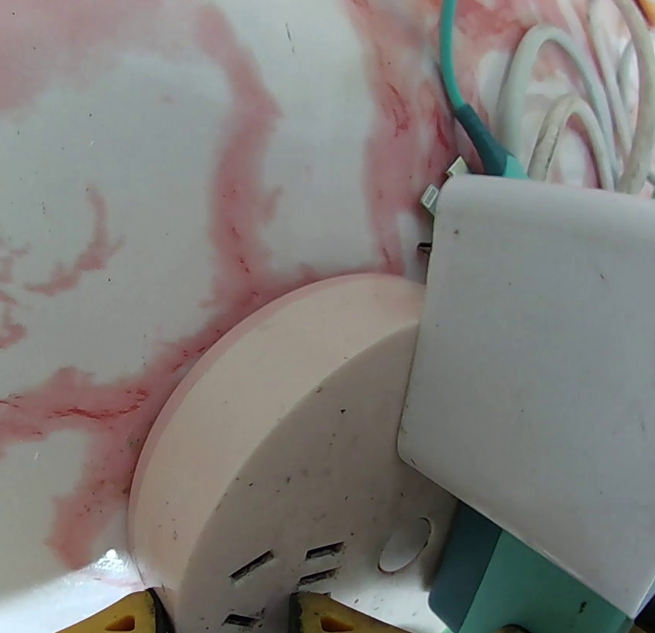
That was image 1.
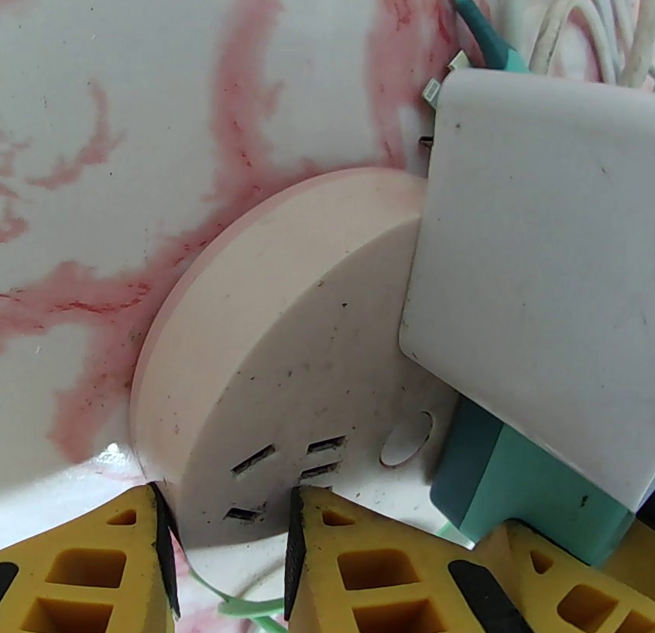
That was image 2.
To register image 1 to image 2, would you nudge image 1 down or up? up
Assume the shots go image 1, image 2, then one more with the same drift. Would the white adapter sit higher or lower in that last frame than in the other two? higher
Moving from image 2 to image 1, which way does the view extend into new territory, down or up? up
